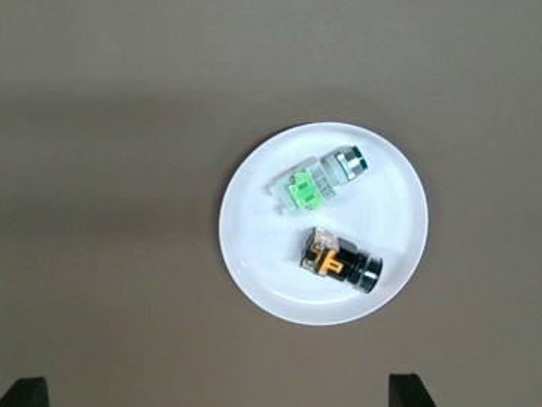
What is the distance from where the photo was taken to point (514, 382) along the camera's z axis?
0.576 metres

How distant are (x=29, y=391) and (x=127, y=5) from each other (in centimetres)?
39.2

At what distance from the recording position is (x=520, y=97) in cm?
50.9

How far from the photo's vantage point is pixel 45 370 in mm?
537

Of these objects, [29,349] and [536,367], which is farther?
[536,367]

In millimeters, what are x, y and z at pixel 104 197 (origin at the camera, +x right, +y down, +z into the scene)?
(-146, -5, 503)

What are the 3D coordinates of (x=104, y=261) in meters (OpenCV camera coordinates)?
(-0.149, 0.052, 0.517)

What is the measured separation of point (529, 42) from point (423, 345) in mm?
292

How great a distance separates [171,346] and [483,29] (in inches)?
15.66

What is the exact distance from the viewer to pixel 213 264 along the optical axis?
0.525 m

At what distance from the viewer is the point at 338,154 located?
487 millimetres

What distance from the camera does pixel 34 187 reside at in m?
0.496

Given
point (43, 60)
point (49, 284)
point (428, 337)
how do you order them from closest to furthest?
1. point (43, 60)
2. point (49, 284)
3. point (428, 337)

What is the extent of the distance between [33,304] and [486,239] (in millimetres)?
419

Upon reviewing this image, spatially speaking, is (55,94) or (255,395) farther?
(255,395)

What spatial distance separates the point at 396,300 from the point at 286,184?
160 millimetres

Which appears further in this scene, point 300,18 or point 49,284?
point 49,284

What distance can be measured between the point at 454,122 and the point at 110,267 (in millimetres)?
333

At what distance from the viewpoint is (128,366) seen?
0.542 m

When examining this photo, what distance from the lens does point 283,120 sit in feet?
1.635

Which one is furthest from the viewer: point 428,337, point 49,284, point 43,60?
point 428,337

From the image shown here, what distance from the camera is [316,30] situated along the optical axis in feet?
1.581

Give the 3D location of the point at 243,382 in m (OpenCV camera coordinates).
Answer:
(-0.026, 0.170, 0.555)
